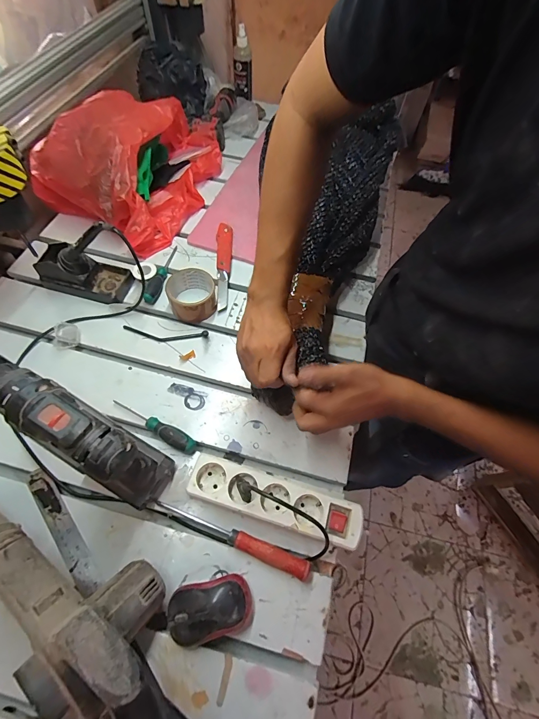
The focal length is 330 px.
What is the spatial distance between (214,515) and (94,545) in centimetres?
15.4

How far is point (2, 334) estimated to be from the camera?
0.562m

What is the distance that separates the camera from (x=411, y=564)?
112.6 cm

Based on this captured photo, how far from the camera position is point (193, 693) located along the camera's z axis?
362 millimetres

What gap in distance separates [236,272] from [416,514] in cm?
109.2

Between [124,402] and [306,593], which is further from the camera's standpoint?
[124,402]

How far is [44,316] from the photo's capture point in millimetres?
583

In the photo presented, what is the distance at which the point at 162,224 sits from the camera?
679 mm

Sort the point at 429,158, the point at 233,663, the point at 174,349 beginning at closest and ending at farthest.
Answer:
the point at 233,663, the point at 174,349, the point at 429,158

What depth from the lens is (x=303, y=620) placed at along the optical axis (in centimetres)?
39.5

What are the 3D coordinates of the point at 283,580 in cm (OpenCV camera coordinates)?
(1.8, 27.9, 41.8)

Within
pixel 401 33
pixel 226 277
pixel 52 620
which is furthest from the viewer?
pixel 226 277

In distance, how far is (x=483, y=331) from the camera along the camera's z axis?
30.3 centimetres

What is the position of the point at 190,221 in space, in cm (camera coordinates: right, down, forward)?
(-17.2, -30.0, 72.0)

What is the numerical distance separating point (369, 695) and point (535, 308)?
1.246 meters

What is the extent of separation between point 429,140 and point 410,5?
7.073ft

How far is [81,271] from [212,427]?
0.366 metres

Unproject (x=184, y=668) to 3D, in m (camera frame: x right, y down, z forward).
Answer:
(-0.095, 0.346, 0.370)

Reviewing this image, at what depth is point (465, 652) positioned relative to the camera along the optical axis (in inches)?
40.18

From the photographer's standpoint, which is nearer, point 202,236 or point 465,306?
point 465,306

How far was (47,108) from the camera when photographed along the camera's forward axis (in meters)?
0.621

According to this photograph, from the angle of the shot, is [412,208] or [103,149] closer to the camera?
[103,149]

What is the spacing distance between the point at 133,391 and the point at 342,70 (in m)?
0.481
